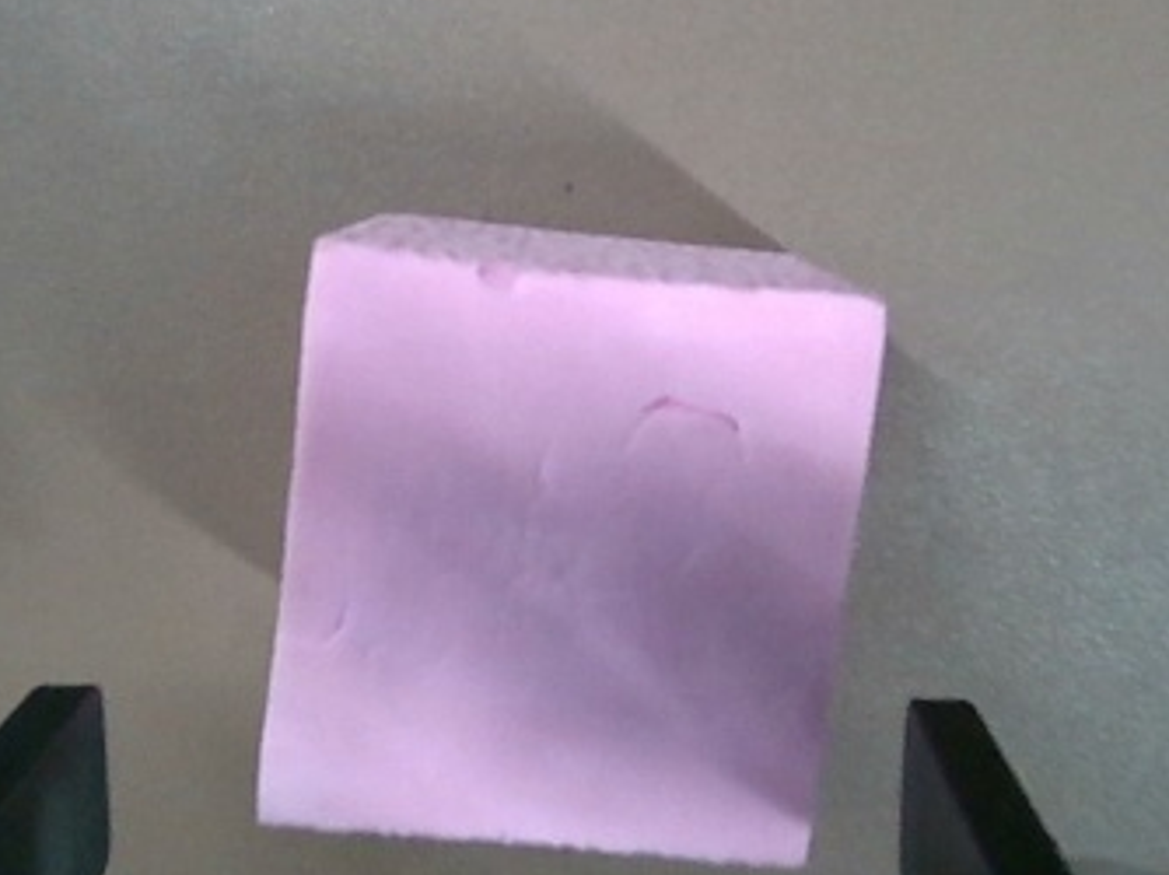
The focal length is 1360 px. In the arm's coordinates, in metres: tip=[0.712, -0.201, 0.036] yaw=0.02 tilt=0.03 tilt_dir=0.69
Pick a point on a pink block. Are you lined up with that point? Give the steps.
Pink block: at (586, 449)
Spot straight below the gripper: (506, 765)
Offset right in the picture ≈ 0.010 m
Offset up in the picture ≈ 0.044 m
Picture right, in the arm's axes = (cos(yaw), sin(yaw)) = (cos(0.02), sin(0.02)) = (1.000, 0.020)
Picture up, in the arm's axes = (-sin(yaw), cos(yaw)) = (-0.020, 1.000)
Move = offset right × picture right + offset up × picture up = 0.010 × (1.000, 0.020) + 0.044 × (-0.020, 1.000) = (0.009, 0.044) m
New position = tip + move = (0.712, -0.201) + (0.009, 0.044) = (0.721, -0.157) m
Length of the move = √(0.009² + 0.044²) = 0.045 m
Lined up (within 0.02 m)? 0.045 ≥ 0.02, so no
